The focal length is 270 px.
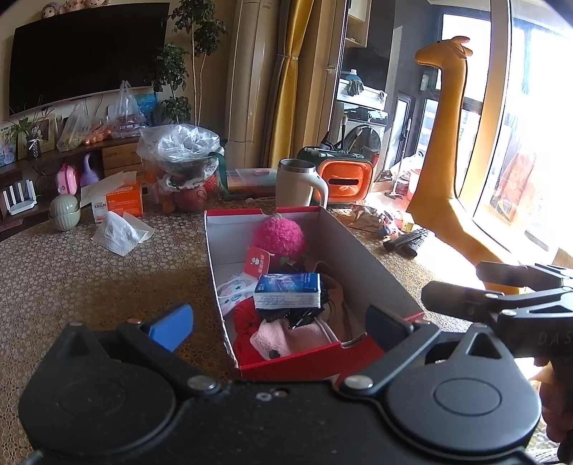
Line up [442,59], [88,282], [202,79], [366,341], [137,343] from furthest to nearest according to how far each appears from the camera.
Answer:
[202,79]
[442,59]
[88,282]
[366,341]
[137,343]

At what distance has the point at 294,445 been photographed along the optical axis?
41mm

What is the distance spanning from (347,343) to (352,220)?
49.7 centimetres

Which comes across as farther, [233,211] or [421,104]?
[421,104]

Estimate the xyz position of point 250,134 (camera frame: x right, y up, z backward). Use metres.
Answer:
(-0.215, 0.770, -1.772)

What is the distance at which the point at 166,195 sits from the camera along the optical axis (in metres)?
0.590

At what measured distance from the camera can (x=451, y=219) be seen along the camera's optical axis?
2.935 feet

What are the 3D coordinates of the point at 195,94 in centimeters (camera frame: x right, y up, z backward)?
(-59.8, 103.7, -158.1)

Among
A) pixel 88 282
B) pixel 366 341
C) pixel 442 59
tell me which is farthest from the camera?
pixel 442 59

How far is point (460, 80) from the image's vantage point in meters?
0.715

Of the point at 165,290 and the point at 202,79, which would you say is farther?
the point at 202,79

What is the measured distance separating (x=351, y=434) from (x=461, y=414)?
2.7cm

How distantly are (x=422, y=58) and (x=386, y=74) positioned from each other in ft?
4.591

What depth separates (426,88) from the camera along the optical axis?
7.239 feet

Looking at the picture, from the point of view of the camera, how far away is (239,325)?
31.1 cm

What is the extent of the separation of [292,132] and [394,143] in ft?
4.492

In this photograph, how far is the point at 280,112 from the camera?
1636 millimetres

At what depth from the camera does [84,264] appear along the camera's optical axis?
41.1 centimetres

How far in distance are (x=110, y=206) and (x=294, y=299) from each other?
0.501m

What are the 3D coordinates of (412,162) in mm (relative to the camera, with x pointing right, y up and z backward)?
(1407, 868, -2537)

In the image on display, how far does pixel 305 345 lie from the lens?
263 mm

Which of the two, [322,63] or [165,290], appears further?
[322,63]

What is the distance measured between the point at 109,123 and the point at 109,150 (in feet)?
0.744
